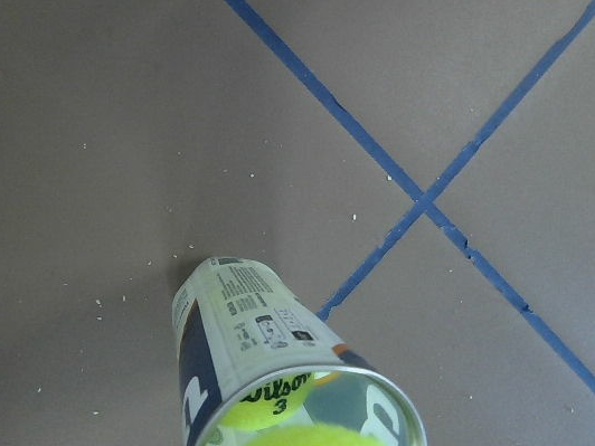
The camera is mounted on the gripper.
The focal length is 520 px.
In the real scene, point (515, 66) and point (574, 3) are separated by 6.7 cm, point to point.
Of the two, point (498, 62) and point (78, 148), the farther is point (498, 62).
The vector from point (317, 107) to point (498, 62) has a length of 14.0 cm.
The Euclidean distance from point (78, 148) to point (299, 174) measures 14.2 cm.
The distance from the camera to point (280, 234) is 35.5 cm.
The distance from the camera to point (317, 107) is 35.2 cm.
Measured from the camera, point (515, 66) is 38.6 cm away.
